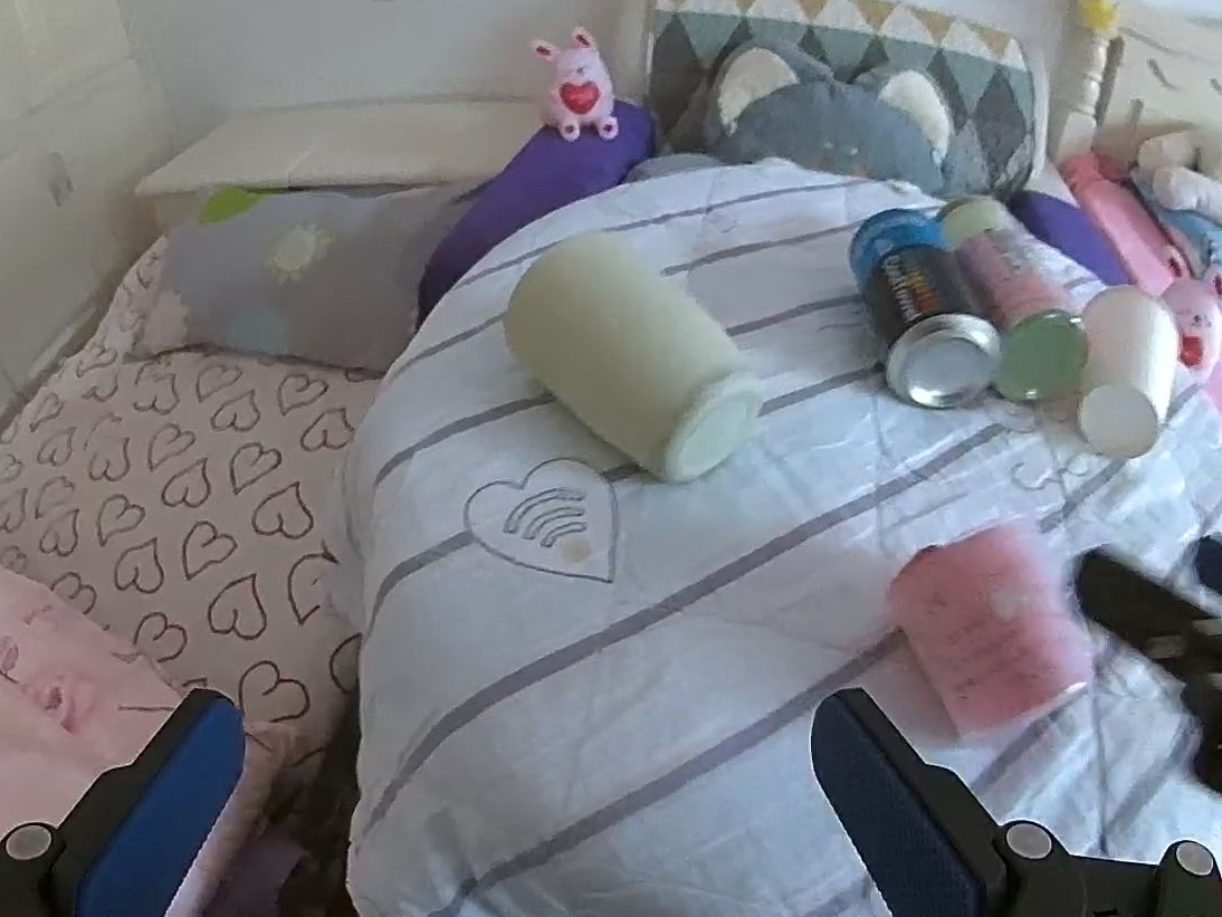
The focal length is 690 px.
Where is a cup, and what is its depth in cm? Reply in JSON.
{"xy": [609, 334], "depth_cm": 27.3}
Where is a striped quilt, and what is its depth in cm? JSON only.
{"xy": [584, 767], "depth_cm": 22.2}
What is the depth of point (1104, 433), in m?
0.276
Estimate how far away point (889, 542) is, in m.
0.266
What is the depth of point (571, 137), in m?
0.882
